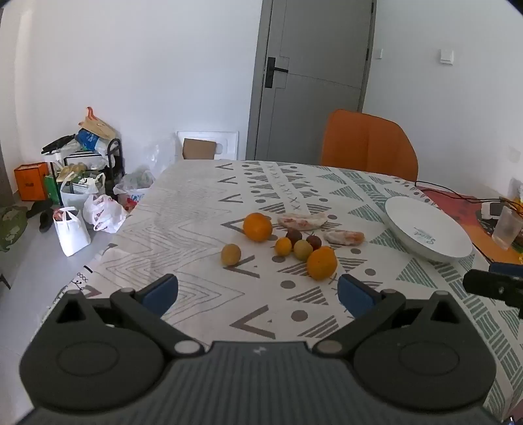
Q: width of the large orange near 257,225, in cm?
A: ~4.2 cm
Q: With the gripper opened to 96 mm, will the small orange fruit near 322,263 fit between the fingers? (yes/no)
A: yes
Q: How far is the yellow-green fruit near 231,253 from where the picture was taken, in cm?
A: ~29.4 cm
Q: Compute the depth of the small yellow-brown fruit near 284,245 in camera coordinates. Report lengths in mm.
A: ~319 mm
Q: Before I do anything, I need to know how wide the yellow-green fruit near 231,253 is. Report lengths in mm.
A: ~25 mm
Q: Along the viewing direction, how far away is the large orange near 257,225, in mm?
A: ~331 mm
